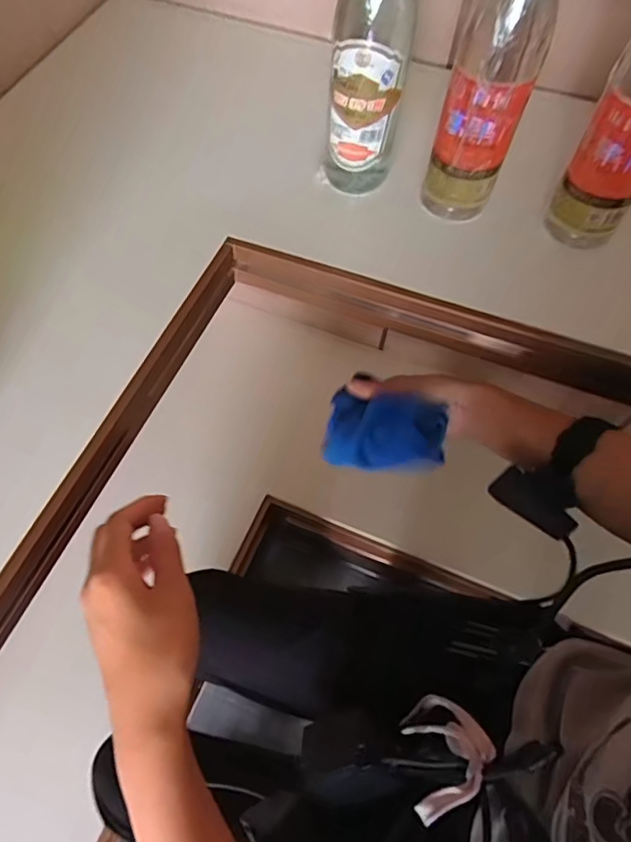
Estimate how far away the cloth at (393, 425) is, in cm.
55.8
